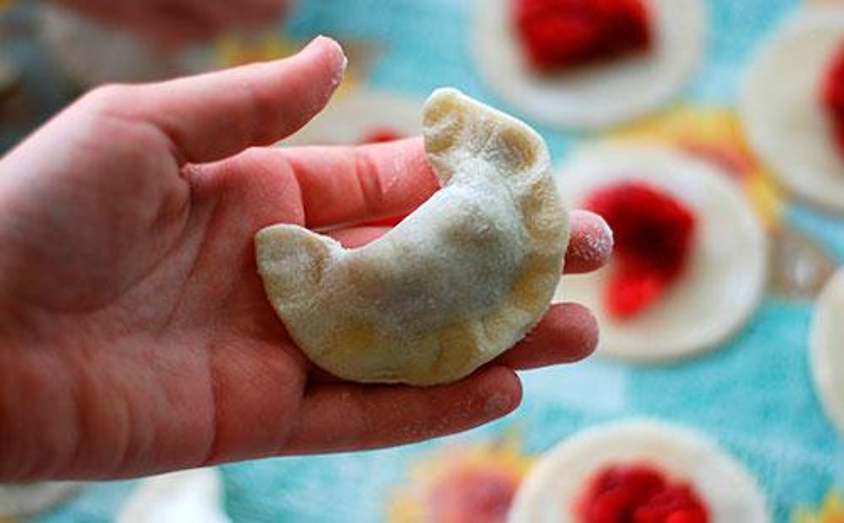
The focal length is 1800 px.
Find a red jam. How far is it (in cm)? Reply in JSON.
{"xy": [643, 243], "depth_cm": 63.8}
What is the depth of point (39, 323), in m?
0.481
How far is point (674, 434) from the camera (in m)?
0.604
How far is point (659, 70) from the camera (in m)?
0.692
